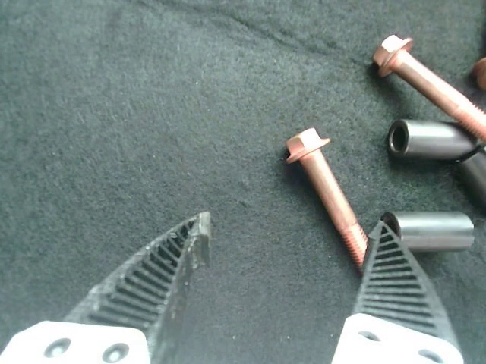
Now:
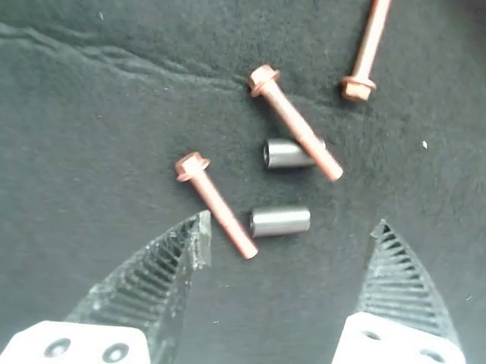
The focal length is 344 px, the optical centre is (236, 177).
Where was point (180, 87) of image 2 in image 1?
[291, 61]
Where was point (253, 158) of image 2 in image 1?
[375, 150]
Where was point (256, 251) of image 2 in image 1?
hidden
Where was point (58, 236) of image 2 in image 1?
[117, 230]
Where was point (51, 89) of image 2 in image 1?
[144, 50]
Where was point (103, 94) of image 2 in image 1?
[203, 61]
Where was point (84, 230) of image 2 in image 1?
[153, 224]
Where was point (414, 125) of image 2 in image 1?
out of view
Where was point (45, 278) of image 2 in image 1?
[84, 293]
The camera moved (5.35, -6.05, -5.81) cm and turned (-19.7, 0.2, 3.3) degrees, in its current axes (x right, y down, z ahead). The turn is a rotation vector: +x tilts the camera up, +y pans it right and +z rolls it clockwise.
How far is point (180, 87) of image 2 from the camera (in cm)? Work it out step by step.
Match in image 1: (291, 61)
Lens distortion: small
Corrected for the turn = (291, 61) rotated by (19.7, -0.2, -3.3) degrees = (289, -99)
Shift in y = -99 - 87 = -186 px
Pixels from centre = -99 - 177 = -276 px
Depth = (focal length * move down - pixels from centre * move ahead) / shift = (344 * (-6.05) - (-276) * (-5.81)) / (-186) = (-2081.2 - 1603.56) / (-186) = -3684.76 / (-186) = 19.8 cm
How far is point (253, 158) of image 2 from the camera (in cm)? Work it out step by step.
Match in image 1: (375, 150)
Lens distortion: small
Corrected for the turn = (375, 150) rotated by (19.7, -0.2, -3.3) degrees = (381, 14)
Shift in y = 14 - 158 = -144 px
Pixels from centre = 14 - 177 = -163 px
Depth = (focal length * move down - pixels from centre * move ahead) / shift = (344 * (-6.05) - (-163) * (-5.81)) / (-144) = (-2081.2 - 947.03) / (-144) = -3028.23 / (-144) = 21.0 cm
